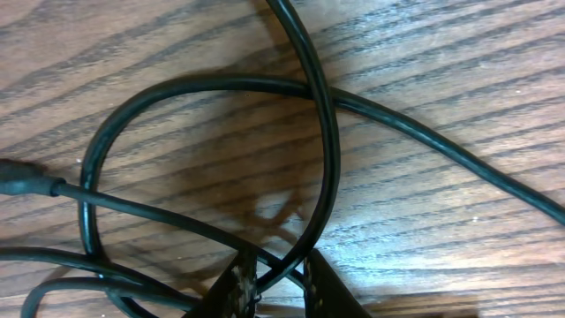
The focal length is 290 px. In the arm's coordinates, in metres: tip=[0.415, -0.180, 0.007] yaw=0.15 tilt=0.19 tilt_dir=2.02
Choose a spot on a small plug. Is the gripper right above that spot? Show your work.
Small plug: pixel (24, 180)
Spot straight below the gripper: (282, 241)
Error right in the picture ≈ -0.092 m
Error up in the picture ≈ 0.022 m
Picture right, in the arm's axes = (cos(yaw), sin(yaw)) = (cos(0.15), sin(0.15)) = (0.989, 0.149)
Picture up, in the arm's axes = (-sin(yaw), cos(yaw)) = (-0.149, 0.989)
Move = error right × picture right + error up × picture up = -0.092 × (0.989, 0.149) + 0.022 × (-0.149, 0.989) = (-0.094, 0.008) m
Target = tip + move = (0.415, -0.180) + (-0.094, 0.008) = (0.321, -0.172) m
Distance to move = √((-0.094)² + 0.008²) = 0.094 m
Lined up (within 0.02 m)? 0.094 ≥ 0.02, so no
